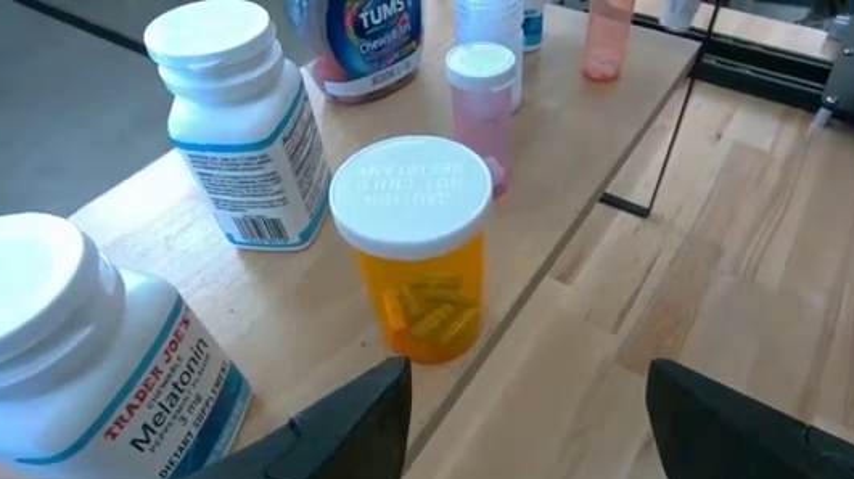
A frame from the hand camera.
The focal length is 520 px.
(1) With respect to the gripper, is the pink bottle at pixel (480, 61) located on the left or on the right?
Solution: left
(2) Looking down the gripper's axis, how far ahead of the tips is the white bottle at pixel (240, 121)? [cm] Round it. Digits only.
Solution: 9
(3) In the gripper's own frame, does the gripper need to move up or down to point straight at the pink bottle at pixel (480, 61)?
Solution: up
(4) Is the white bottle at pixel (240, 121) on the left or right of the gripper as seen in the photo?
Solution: left
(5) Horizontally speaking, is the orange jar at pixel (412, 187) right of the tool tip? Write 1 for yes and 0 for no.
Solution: 0
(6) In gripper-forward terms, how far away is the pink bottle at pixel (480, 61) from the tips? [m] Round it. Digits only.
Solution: 0.12
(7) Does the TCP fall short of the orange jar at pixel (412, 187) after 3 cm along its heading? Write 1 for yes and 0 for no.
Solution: 1
